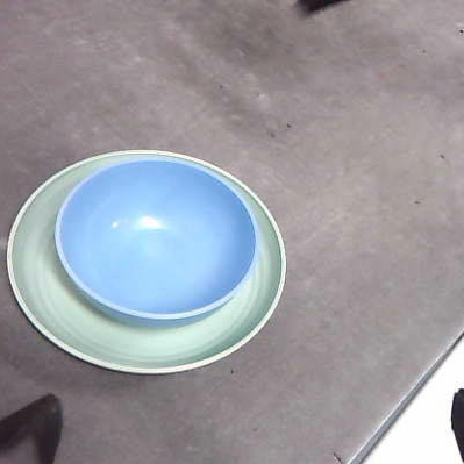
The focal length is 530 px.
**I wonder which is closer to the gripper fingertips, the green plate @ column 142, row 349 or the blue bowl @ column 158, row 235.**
The green plate

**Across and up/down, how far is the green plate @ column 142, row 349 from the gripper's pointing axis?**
Left: 8.2 cm, down: 10.3 cm

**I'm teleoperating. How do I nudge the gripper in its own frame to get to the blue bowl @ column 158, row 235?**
Left: 8.2 cm, down: 4.5 cm, forward: 30.6 cm

